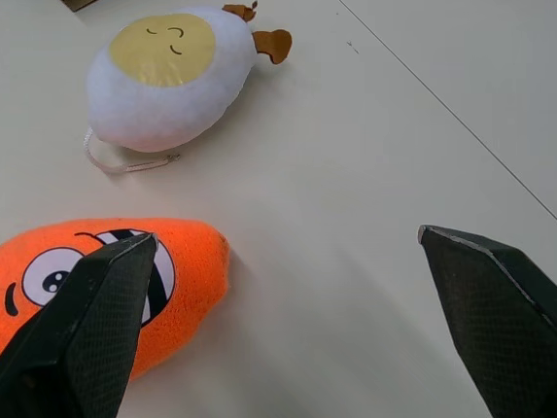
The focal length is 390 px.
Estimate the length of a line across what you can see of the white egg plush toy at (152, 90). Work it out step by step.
Real span: about 13.4 cm
Endpoints: (86, 151), (245, 6)
Apparent span = sqrt((245 - 86)^2 + (151 - 6)^2) = 215 px
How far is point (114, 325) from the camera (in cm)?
7.3
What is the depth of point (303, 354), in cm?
17.9
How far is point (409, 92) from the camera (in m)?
0.259
